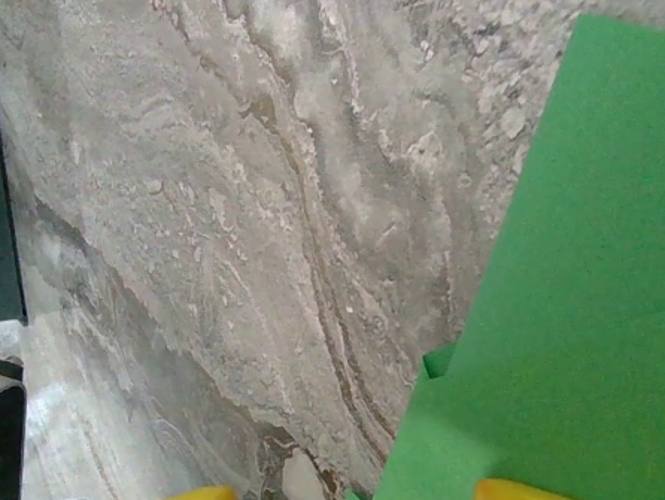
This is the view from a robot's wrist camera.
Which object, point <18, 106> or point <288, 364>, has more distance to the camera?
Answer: point <18, 106>
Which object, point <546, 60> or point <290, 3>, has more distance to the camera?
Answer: point <290, 3>
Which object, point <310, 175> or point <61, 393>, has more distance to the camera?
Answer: point <61, 393>
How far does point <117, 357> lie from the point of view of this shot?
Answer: 25 centimetres
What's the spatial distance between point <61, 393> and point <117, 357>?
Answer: 13 centimetres
